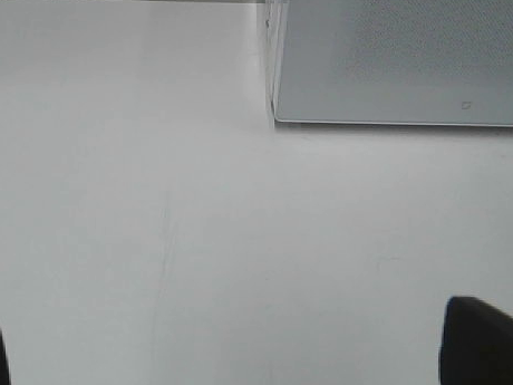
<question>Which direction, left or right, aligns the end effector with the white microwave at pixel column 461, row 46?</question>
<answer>right</answer>
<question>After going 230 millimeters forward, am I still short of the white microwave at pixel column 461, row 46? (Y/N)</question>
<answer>Y</answer>
